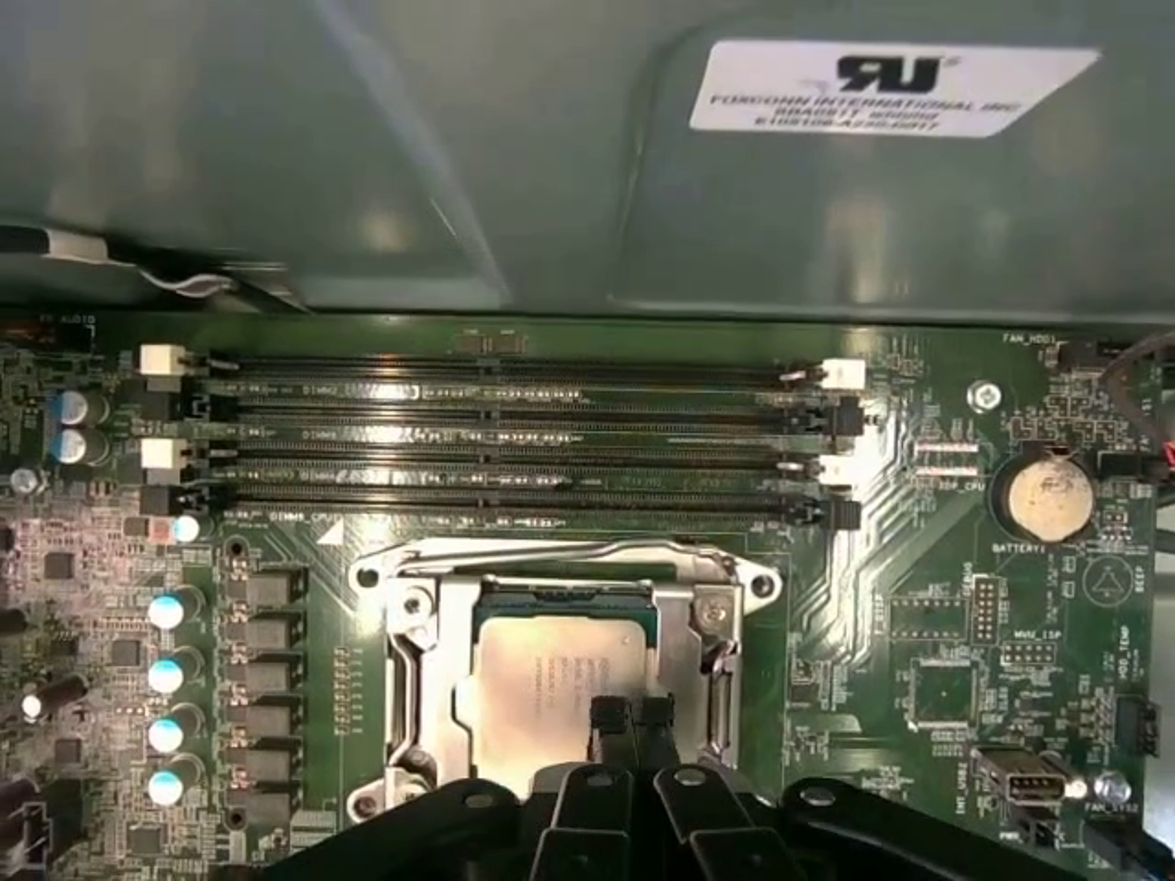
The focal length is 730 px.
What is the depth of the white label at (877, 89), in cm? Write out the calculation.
Physical size ~ 3.0 cm
Opposite edges: (703, 84), (1048, 94)
Size in the image = sqrt((1048 - 703)**2 + (94 - 84)**2) = 345 px
Distance = focal length * physical size / size in the image = 730 * 3.0 / 345 = 6.3 cm
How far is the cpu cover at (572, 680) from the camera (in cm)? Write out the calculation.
Physical size ~ 8.3 cm
Opposite edges: (388, 680), (742, 680)
Size in the image = 742 - 388 = 354 px
Distance = focal length * physical size / size in the image = 730 * 8.3 / 354 = 17.1 cm
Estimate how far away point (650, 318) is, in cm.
16.6
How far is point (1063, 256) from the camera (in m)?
0.115
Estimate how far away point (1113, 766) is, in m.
0.176
